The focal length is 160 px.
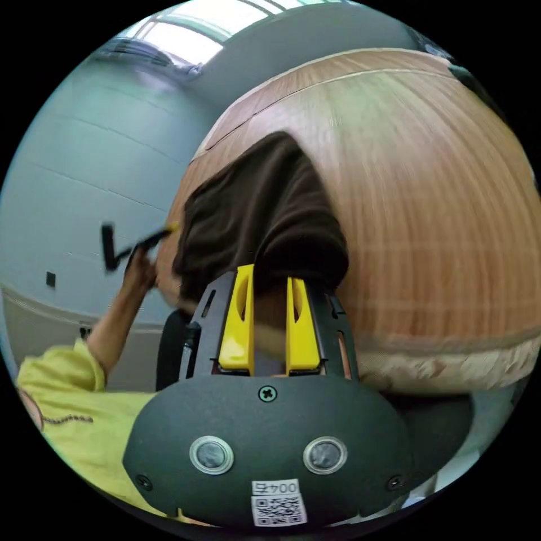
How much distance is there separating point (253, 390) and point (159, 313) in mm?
1526

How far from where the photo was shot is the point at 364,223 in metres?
0.169

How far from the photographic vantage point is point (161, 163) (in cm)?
101.2

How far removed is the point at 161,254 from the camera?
62.7 cm

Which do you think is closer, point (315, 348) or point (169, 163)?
point (315, 348)

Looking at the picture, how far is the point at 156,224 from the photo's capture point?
43.36 inches

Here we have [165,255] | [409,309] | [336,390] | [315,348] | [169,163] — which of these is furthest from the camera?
[169,163]

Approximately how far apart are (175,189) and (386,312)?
168.5cm

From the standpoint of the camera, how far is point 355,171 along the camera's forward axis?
7.31 inches

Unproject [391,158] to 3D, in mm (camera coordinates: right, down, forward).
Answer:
(180, -173, 154)

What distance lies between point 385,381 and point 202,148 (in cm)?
118.4

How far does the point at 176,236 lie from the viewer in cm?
56.2

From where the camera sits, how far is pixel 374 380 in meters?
0.139

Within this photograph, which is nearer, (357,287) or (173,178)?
(357,287)

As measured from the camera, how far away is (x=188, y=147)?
117.3cm

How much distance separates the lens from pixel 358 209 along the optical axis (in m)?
0.177

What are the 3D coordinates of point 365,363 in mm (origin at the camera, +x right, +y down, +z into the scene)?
(108, 102, 144)

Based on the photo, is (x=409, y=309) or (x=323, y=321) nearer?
(x=323, y=321)

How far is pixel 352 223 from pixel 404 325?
13.6cm

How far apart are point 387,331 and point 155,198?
64.31 inches

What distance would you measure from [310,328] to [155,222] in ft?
4.988

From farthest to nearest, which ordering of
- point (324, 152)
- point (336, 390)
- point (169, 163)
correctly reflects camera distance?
point (169, 163)
point (324, 152)
point (336, 390)

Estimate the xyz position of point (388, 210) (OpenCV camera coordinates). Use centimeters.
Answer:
(14.6, -7.9, 15.4)
